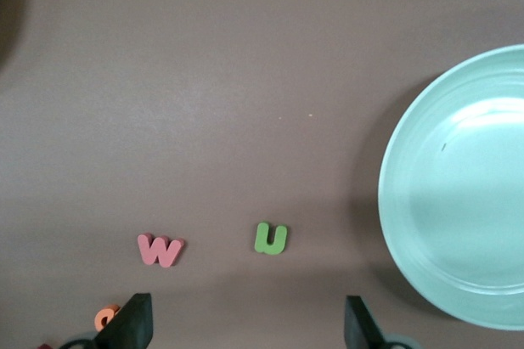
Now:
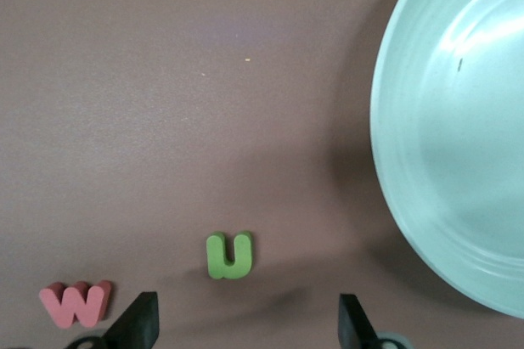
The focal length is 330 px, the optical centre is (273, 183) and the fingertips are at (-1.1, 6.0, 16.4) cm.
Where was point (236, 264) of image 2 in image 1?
[274, 245]
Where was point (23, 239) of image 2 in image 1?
[134, 199]
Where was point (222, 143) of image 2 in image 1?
[281, 163]
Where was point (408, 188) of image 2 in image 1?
[398, 224]
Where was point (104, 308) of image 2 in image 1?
[176, 257]
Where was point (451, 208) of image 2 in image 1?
[426, 244]
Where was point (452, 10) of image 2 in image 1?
[445, 112]
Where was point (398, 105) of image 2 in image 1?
[400, 164]
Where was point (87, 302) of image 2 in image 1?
[168, 250]
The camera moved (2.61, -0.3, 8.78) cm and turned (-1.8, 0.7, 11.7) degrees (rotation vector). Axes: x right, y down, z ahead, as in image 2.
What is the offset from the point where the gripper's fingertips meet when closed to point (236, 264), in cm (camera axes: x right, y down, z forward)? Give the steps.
Match in image 1: (274, 245)
Lens distortion: small
Without the rotation = (274, 245) rotated by (1.8, -0.7, -11.7) degrees = (281, 233)
Disparity in x = 281 - 236 = 45 px
Pixels from centre = 281 - 273 = 8 px
Depth = (focal length * move right - pixels from centre * move ahead) / disparity = (330 * 2.61 - 8 * 8.78) / 45 = (861.3 - 70.24) / 45 = 791.06 / 45 = 17.6 cm
Right of the camera = (x - centre x) * depth / focal length = (236 - 273) * 17.6 / 330 = -2.0 cm
Down from the camera = (y - centre y) * depth / focal length = (264 - 183) * 17.6 / 330 = 4.3 cm
Offset = (right, down, depth) - fingertips = (-2.0, 4.3, 17.6) - (-1.1, 6.0, 16.4) = (-0.9, -1.7, 1.2) cm
Between the fingers? maybe
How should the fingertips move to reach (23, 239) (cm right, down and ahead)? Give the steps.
Match in image 1: (134, 199)
Lens distortion: small
Without the rotation = (134, 199) rotated by (1.8, -0.7, -11.7) degrees = (135, 217)
Disparity in x = 135 - 23 = 112 px
Pixels from centre = 135 - 273 = -138 px
Depth = (focal length * move right - pixels from centre * move ahead) / disparity = (330 * 2.61 - (-138) * 8.78) / 112 = (861.3 - (-1211.64)) / 112 = 2072.94 / 112 = 18.5 cm
Right of the camera: about -14.2 cm
Down from the camera: about 3.1 cm
Offset = (right, down, depth) - fingertips = (-14.2, 3.1, 18.5) - (-1.1, 6.0, 16.4) = (-13.1, -2.9, 2.1) cm
Between the fingers? no
